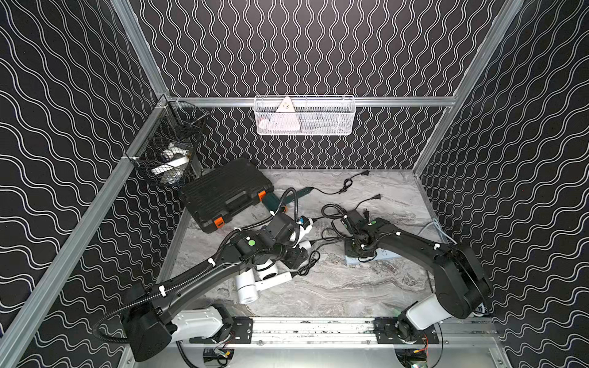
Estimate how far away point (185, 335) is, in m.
0.540
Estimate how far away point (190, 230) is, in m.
1.008
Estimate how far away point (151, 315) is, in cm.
39.3
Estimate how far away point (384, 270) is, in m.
0.891
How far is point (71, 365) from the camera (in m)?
0.554
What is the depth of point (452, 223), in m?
0.983
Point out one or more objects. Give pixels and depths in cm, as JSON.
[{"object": "pink triangular card", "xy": [285, 118], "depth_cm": 87.4}, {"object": "aluminium base rail", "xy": [271, 332], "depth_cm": 76.8}, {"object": "black wire basket", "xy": [164, 155], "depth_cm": 85.4}, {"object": "black plastic tool case", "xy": [213, 197], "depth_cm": 102.4}, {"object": "green dryer black cable", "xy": [348, 182], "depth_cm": 117.4}, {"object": "white items in basket", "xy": [176, 159], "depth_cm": 77.7}]
